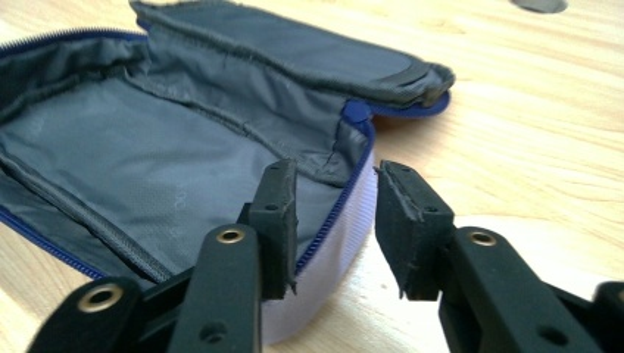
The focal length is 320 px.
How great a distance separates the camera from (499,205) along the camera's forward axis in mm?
164

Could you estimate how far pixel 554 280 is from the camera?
14.1 cm

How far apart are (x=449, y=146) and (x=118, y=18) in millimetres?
303

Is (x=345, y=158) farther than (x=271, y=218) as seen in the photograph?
Yes

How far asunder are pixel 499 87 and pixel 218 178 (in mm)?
199

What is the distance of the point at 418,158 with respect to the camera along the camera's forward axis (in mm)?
185

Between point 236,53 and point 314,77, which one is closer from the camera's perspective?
point 314,77

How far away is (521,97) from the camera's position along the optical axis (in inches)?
8.46

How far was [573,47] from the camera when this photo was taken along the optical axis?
9.83 inches

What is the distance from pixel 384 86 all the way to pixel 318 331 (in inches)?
4.68

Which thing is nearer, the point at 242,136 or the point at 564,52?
the point at 242,136

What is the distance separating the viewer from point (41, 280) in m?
0.146

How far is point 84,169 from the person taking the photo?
178 millimetres

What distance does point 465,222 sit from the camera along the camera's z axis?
158 millimetres

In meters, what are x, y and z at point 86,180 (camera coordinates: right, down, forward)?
(-0.123, 0.002, 0.174)

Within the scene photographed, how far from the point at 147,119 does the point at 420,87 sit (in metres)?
0.165

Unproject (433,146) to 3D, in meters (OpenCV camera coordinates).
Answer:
(0.073, -0.018, 0.189)
